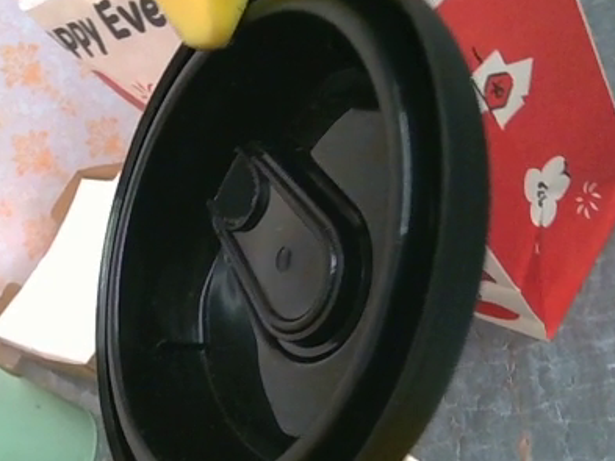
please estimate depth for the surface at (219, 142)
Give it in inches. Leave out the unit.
4.8
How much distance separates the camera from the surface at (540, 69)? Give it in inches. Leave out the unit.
11.3
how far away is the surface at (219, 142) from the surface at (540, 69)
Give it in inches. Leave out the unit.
8.3
